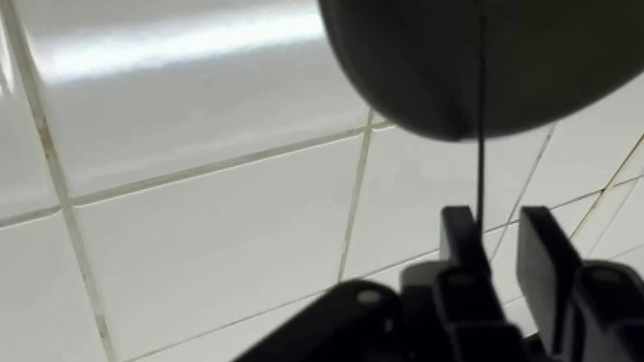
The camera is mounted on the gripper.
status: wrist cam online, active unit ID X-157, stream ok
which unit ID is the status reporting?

The active unit ID is X-157.

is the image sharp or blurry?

A bit blurry overall

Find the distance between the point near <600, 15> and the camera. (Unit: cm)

Approx. 19.2 cm.

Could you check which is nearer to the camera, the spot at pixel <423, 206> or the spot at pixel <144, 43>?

The spot at pixel <144, 43>.

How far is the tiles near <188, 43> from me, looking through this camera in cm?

Approx. 19.8 cm.

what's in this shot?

A dark rounded object with a thin dark line running down from it, above black gripper fingers, with a white tiled surface behind.

